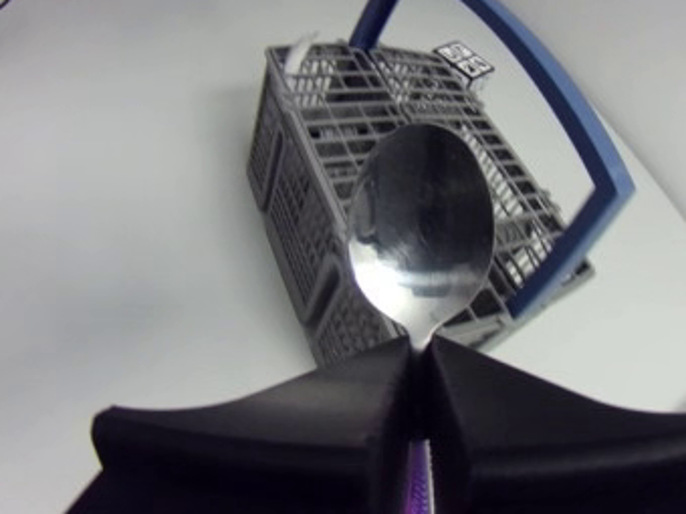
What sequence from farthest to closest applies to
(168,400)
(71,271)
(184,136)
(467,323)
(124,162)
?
(184,136) → (124,162) → (71,271) → (168,400) → (467,323)

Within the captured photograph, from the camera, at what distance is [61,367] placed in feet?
0.820

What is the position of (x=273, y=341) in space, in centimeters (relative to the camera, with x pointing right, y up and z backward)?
(-4.8, -5.7, -30.5)

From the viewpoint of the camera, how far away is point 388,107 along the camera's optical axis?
0.282m

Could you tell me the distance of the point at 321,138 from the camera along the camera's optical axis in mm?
253

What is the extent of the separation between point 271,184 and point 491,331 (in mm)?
189

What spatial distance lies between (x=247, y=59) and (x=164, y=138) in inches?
5.97

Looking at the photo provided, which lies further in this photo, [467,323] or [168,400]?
[168,400]

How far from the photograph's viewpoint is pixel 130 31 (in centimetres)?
44.2

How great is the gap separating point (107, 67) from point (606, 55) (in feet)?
2.432

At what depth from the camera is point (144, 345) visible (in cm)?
27.6

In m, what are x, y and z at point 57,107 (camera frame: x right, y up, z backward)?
(-0.277, 0.131, -0.357)

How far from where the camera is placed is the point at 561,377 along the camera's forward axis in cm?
34.5

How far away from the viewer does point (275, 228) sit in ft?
1.072

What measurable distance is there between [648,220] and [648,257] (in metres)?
0.079

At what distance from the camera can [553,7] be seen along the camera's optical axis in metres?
0.693

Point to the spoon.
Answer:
[422,230]

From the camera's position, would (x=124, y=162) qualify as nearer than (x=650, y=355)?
Yes
